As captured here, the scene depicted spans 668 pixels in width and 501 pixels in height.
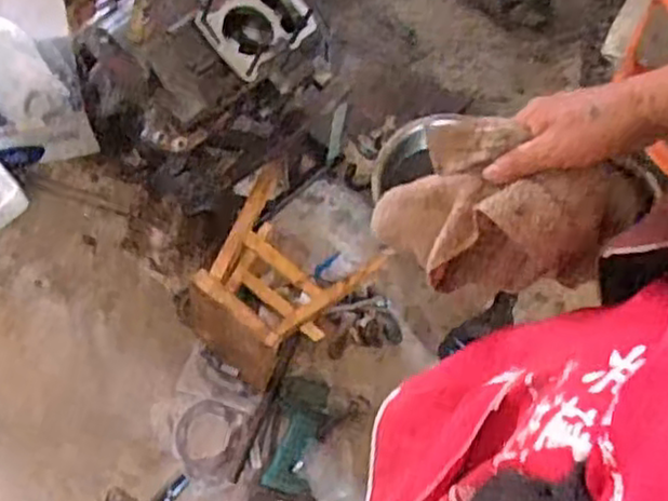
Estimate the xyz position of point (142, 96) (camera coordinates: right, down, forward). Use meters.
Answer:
(-0.279, -0.223, 1.115)

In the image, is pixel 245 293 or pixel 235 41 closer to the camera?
pixel 235 41

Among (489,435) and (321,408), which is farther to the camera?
(321,408)

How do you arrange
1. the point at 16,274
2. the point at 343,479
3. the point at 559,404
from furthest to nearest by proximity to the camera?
the point at 16,274
the point at 343,479
the point at 559,404

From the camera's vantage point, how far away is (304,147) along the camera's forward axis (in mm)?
1466

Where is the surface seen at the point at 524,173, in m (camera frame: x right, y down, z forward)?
(0.138, -0.056, 0.577)

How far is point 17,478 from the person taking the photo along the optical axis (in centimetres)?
126.8

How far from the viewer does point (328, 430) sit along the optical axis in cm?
129.3

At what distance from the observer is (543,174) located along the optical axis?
57.1cm

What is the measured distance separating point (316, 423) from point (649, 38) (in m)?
0.81

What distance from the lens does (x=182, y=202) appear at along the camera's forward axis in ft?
4.70

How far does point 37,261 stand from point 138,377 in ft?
1.00

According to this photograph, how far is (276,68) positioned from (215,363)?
52.6cm

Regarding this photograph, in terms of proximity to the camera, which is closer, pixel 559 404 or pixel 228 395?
pixel 559 404

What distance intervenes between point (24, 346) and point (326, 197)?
2.046 ft

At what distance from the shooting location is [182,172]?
1466 millimetres

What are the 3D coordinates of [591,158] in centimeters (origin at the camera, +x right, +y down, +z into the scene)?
(17.9, -6.4, 55.7)

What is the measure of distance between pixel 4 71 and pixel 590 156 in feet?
3.55

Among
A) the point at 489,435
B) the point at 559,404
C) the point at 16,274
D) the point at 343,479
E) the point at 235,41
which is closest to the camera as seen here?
the point at 559,404

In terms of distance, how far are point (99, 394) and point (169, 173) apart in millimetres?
433

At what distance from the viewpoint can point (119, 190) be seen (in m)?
1.47

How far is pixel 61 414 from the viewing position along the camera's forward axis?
51.98 inches

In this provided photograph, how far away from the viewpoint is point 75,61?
4.432 feet
